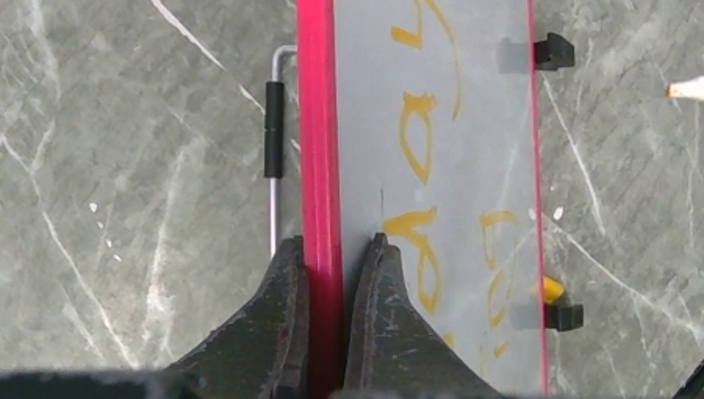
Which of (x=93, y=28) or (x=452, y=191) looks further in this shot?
(x=93, y=28)

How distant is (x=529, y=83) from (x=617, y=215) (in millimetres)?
105

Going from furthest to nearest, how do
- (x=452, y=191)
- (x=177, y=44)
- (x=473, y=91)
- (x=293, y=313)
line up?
1. (x=177, y=44)
2. (x=473, y=91)
3. (x=452, y=191)
4. (x=293, y=313)

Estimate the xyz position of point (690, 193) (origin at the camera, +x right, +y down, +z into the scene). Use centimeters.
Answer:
(21.4, -0.4, 41.7)

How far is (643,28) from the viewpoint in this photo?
16.29 inches

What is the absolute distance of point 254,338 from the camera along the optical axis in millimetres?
90

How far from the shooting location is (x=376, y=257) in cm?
12.7

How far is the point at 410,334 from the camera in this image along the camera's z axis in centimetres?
9.2

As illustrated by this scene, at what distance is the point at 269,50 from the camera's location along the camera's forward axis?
376mm

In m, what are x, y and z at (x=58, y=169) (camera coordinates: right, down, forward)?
(-0.153, -0.016, 0.357)

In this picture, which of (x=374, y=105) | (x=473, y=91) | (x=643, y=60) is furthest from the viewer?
(x=643, y=60)

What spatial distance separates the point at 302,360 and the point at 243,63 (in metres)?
0.31

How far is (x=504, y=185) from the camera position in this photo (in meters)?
0.29

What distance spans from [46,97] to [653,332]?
1.232ft

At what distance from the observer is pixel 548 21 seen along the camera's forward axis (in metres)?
0.40

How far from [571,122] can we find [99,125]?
0.27 metres

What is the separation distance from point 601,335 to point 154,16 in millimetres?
318

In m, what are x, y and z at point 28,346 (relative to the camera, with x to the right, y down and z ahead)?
(-0.166, 0.075, 0.354)

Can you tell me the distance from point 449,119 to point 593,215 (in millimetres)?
228

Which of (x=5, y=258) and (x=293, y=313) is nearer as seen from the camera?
(x=293, y=313)

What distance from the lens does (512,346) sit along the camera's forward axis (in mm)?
297

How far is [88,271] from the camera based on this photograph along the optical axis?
1.177 ft

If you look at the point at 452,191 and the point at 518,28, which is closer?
the point at 452,191
